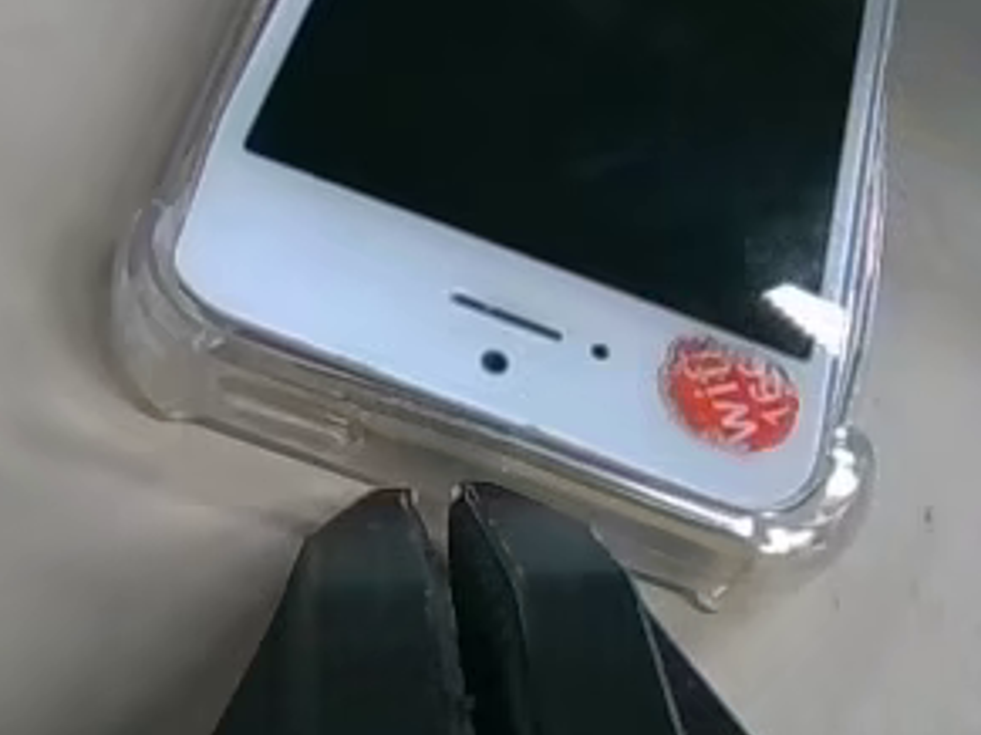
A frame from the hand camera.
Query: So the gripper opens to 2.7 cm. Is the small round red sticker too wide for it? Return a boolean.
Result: False
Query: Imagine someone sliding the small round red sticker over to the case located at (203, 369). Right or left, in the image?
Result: Left
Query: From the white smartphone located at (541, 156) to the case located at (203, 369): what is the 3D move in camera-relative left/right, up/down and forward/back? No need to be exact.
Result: Left: 3 cm; down: 2 cm; back: 1 cm
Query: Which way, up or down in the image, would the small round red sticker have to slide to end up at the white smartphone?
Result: Up
